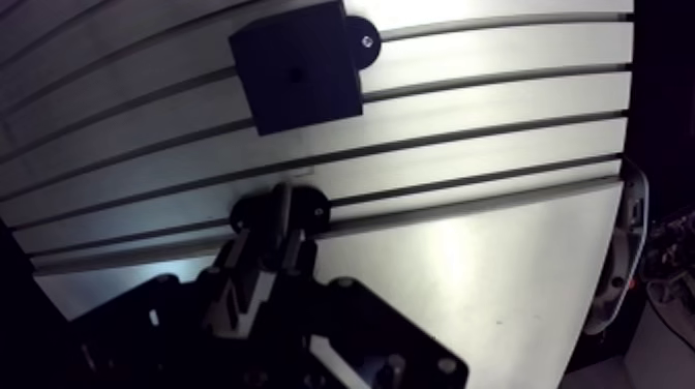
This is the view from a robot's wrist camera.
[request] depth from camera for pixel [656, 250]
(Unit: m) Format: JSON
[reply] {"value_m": 1.491}
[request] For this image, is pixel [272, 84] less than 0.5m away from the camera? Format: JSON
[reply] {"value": true}
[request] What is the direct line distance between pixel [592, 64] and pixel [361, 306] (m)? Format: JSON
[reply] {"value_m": 0.332}
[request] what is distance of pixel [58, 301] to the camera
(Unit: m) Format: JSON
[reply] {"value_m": 0.485}
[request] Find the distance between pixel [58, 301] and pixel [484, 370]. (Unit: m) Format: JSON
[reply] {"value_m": 0.671}
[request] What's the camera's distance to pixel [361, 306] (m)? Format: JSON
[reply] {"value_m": 0.117}
